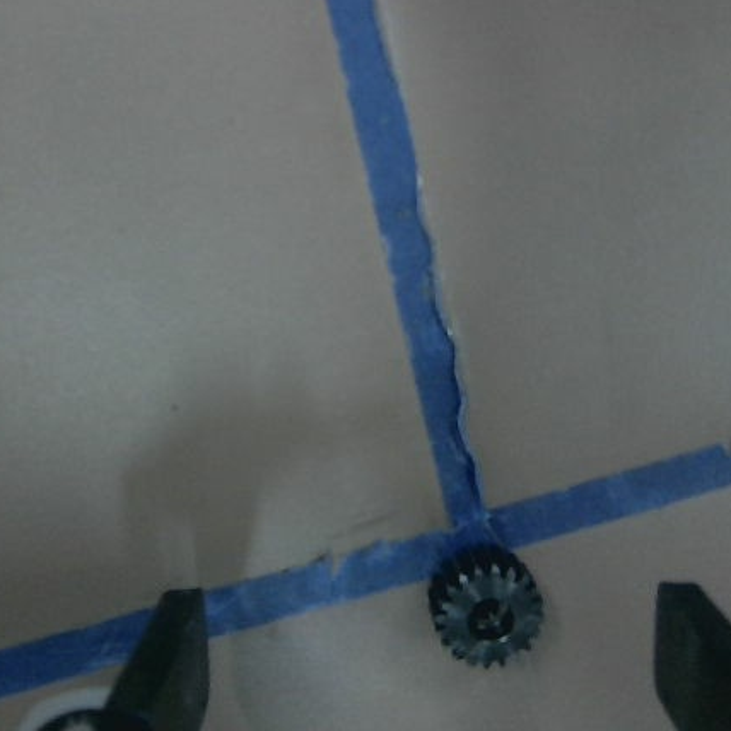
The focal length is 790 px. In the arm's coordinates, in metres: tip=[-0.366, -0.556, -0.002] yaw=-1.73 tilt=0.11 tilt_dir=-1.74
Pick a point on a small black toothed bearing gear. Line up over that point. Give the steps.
Small black toothed bearing gear: at (484, 593)
Where the gripper would land: (425, 606)
Error right in the image ≈ 0.012 m
Error up in the image ≈ 0.003 m
Image right, in the arm's axes = (cos(yaw), sin(yaw)) = (cos(-1.73), sin(-1.73)) = (-0.159, -0.987)
Image up, in the arm's axes = (-sin(yaw), cos(yaw)) = (0.987, -0.159)
Move = error right * image right + error up * image up = 0.012 * (-0.159, -0.987) + 0.003 * (0.987, -0.159) = (0.001, -0.012) m
New position = tip + move = (-0.366, -0.556) + (0.001, -0.012) = (-0.365, -0.568) m
Distance to move = sqrt(0.001^2 + (-0.012)^2) = 0.012 m
Lined up to begin with (within 0.02 m)? 0.012 < 0.02, so yes
